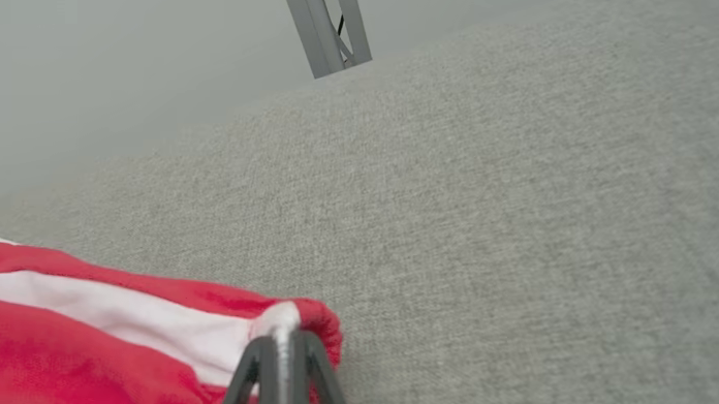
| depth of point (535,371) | 11.0 cm |
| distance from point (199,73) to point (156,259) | 41.1 cm |
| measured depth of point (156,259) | 17.7 cm |
